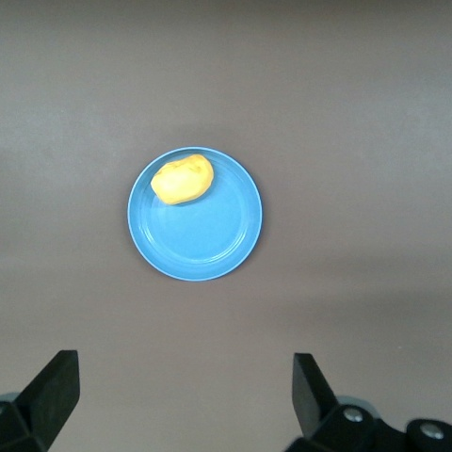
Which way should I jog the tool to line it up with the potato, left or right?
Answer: left
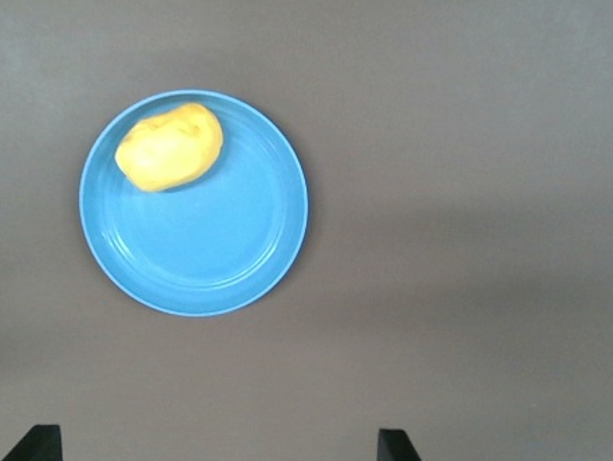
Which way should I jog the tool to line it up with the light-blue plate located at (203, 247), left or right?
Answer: left
